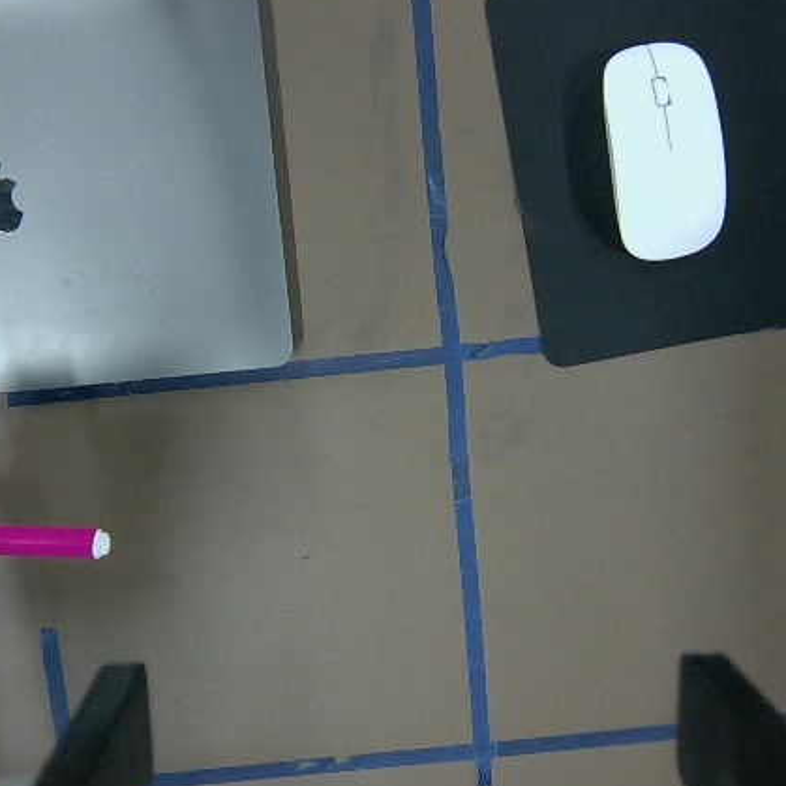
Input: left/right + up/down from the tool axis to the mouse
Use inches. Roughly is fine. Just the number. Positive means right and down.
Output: (6, -7)
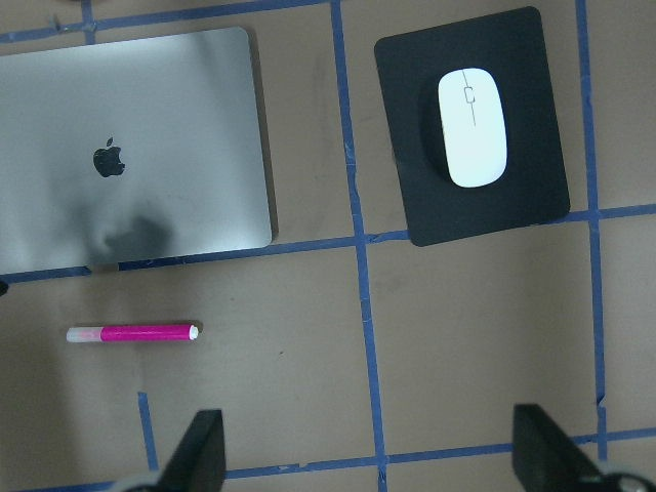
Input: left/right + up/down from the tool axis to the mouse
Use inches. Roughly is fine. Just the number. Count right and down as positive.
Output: (5, -6)
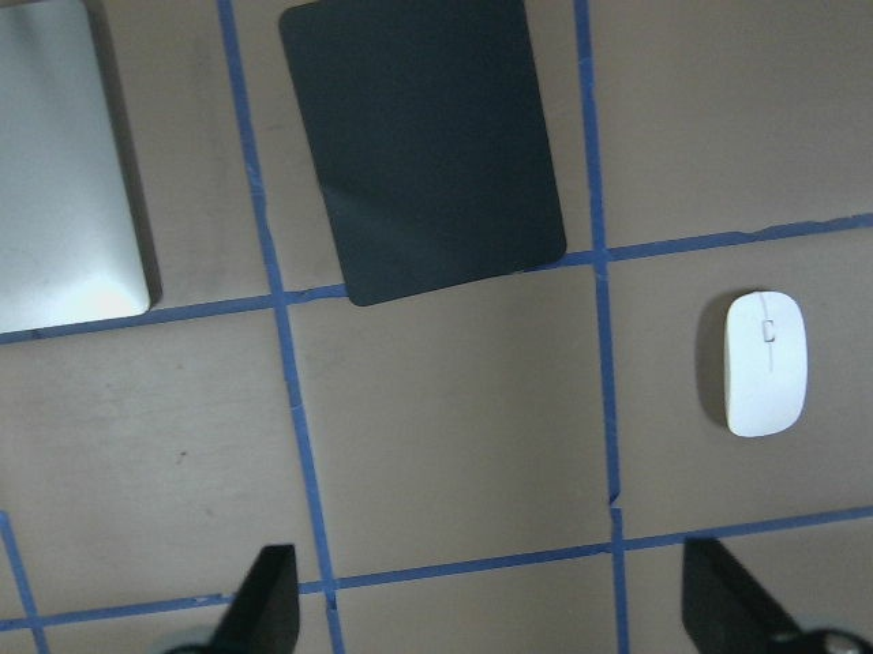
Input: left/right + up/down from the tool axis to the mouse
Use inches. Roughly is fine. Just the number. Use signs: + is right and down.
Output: (9, -1)
